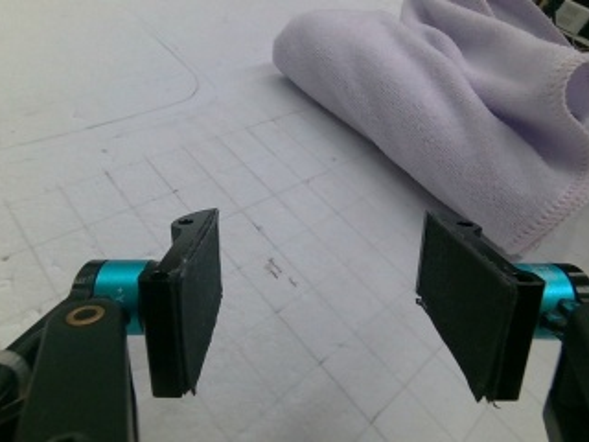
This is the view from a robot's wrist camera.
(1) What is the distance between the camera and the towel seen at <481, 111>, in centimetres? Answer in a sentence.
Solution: The estimated depth of the towel seen at <481, 111> from the camera is 18.4 centimetres.
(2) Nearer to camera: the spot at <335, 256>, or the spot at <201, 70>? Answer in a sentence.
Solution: Of the spot at <201, 70> and the spot at <335, 256>, the one nearer the lens is the spot at <335, 256>.
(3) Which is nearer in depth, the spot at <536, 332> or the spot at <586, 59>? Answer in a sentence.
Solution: Of the spot at <536, 332> and the spot at <586, 59>, the camera is closer to the spot at <536, 332>.
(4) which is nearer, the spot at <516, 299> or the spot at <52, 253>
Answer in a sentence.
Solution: Between the spot at <516, 299> and the spot at <52, 253>, the one that comes first in depth is the spot at <516, 299>.
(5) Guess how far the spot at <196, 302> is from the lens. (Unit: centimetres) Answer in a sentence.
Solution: Along the camera's viewing axis, the spot at <196, 302> is 7.9 centimetres out.
